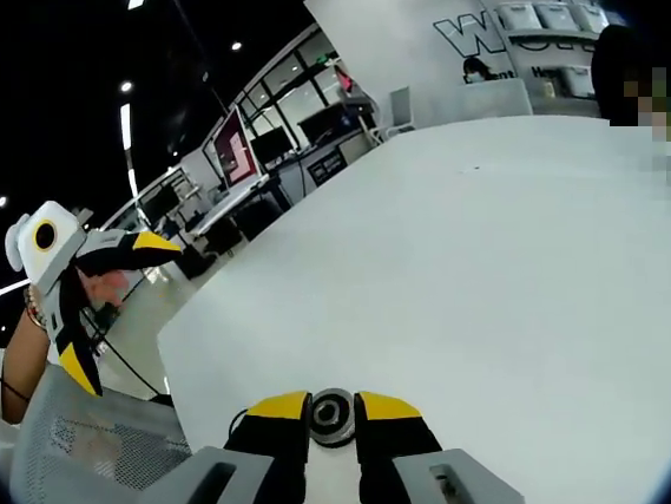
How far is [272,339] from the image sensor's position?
0.268m

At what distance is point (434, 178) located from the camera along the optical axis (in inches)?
17.51

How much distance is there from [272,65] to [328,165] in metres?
2.378

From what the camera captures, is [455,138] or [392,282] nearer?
[392,282]

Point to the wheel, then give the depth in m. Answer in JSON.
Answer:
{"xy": [334, 416], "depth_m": 0.141}

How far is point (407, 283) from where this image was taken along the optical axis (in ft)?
0.815

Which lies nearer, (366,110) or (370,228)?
(370,228)

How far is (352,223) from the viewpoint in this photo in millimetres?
430

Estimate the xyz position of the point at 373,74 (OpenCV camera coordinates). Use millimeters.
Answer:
(351, -1661, 1888)

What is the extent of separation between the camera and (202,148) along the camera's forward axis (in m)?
4.213

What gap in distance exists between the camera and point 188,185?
4099 millimetres

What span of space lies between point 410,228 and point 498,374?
0.235m

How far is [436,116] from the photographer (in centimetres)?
179.1

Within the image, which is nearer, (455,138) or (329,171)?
(455,138)

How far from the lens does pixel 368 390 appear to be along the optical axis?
0.168 meters

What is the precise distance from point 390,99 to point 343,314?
232.3cm

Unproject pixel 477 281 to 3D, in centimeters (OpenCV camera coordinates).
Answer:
(13.2, 2.6, 20.6)

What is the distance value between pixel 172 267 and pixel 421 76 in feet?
12.987
